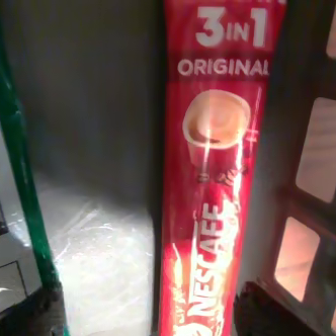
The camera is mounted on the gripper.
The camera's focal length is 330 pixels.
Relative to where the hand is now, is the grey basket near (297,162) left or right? right
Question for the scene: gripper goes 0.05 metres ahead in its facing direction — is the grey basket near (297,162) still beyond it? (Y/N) N
